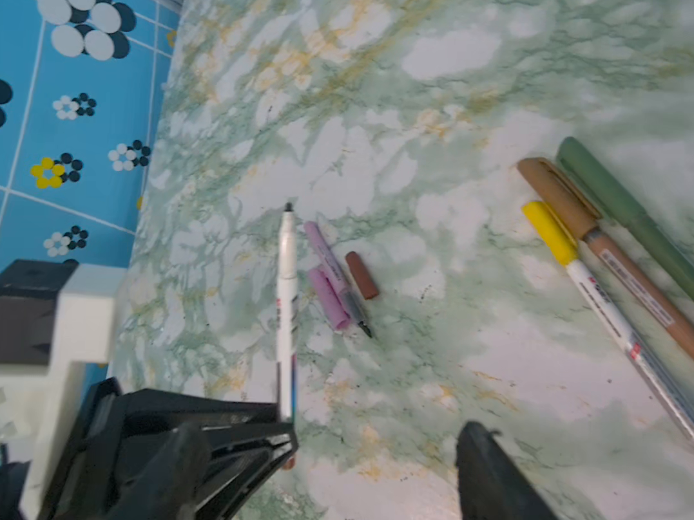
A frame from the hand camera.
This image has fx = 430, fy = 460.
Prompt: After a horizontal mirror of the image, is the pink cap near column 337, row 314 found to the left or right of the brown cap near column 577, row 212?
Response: right

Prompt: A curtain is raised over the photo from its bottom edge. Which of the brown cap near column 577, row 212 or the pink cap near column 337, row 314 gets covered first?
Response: the pink cap

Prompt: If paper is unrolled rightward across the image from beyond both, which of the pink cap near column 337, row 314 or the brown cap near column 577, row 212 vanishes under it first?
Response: the pink cap

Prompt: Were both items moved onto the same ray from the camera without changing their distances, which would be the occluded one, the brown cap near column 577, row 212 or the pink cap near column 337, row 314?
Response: the pink cap

